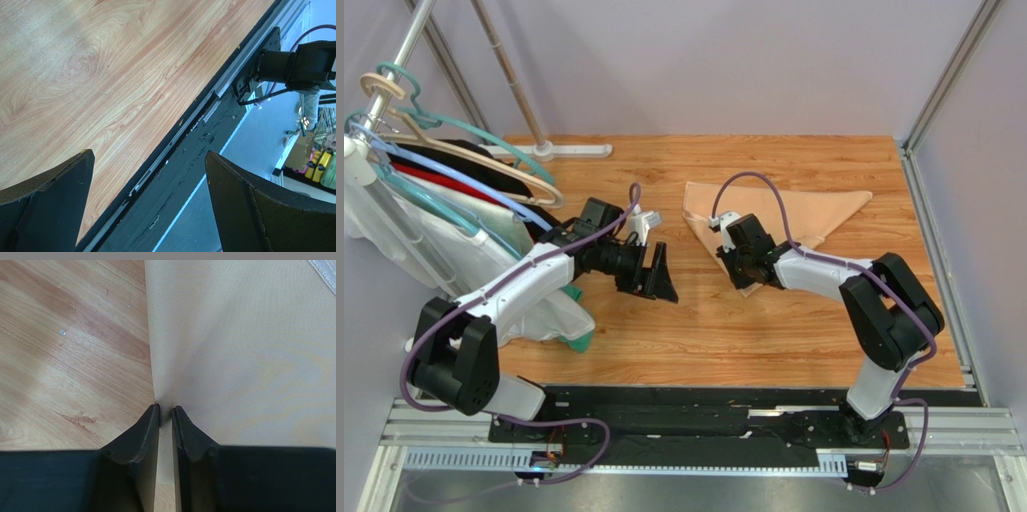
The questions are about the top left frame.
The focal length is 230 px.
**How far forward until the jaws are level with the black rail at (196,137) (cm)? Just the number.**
16.7

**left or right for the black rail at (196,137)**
right

